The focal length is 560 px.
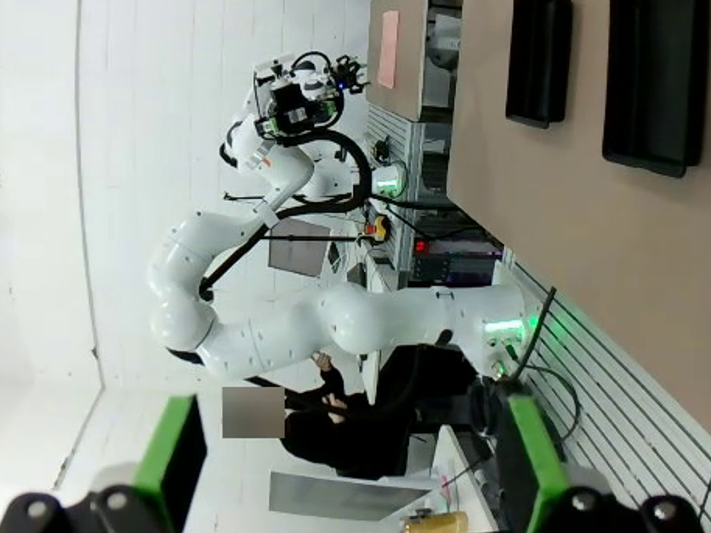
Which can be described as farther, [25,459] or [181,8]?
[181,8]

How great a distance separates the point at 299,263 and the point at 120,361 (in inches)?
58.05

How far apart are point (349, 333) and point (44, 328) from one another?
3212 millimetres

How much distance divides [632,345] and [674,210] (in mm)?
149

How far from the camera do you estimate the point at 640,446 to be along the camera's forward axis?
0.686 meters

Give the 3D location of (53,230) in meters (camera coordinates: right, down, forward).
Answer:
(-1.954, -0.223, 3.246)

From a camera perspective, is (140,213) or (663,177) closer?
(663,177)

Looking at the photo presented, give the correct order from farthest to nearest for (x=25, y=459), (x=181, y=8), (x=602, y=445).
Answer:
1. (x=181, y=8)
2. (x=25, y=459)
3. (x=602, y=445)

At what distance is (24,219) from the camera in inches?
125.31

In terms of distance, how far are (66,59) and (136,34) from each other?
47.8 centimetres

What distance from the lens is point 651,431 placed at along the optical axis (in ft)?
2.187

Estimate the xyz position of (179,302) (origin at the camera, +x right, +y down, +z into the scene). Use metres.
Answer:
(-0.324, 0.067, 0.995)

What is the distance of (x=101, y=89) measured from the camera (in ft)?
10.121

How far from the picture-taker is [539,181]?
0.746 m

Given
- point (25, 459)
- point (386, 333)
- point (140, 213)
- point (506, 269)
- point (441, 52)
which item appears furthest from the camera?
point (140, 213)

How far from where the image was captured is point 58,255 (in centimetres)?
329.3

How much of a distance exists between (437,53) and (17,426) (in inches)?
126.68

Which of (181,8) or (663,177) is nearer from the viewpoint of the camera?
(663,177)

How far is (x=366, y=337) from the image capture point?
3.290 ft

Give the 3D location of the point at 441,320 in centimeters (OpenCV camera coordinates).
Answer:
(16.3, 10.4, 104.8)

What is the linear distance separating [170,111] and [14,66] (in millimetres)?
1105

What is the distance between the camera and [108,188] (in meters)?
3.265

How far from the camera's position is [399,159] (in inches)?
86.72
